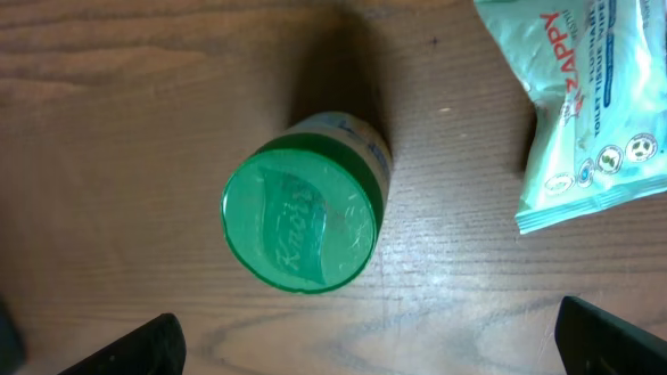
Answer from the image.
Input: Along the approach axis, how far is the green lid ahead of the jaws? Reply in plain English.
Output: About 5.7 centimetres along the axis.
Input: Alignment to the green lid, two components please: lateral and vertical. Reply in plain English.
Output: Correction is 2.4 centimetres left and 0.5 centimetres up.
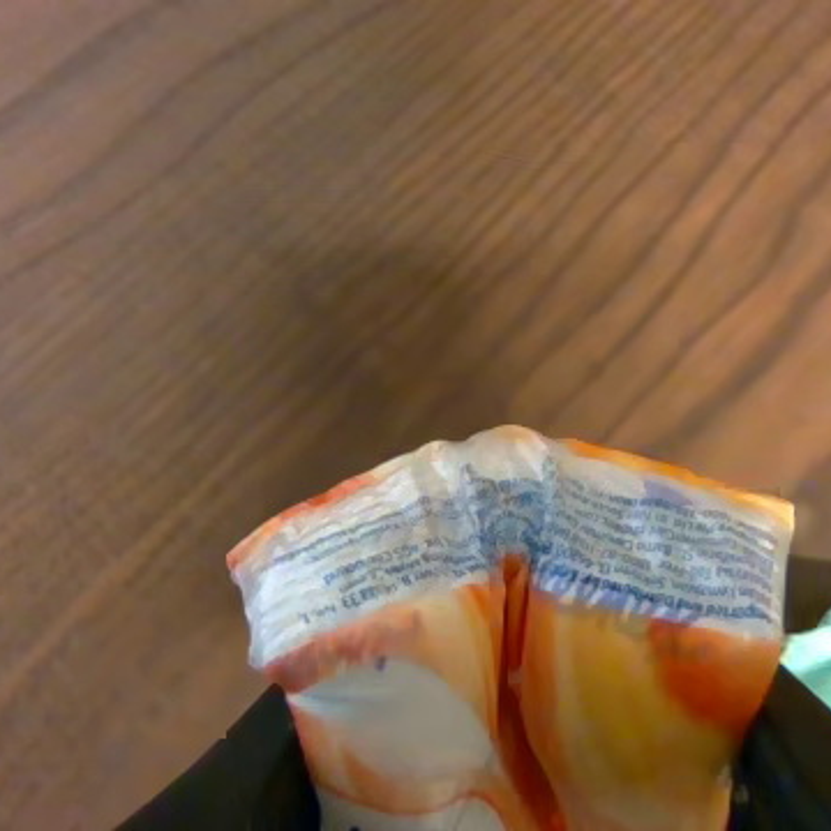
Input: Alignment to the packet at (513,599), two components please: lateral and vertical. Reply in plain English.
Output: Correction is 0.0 centimetres right and 2.7 centimetres up.
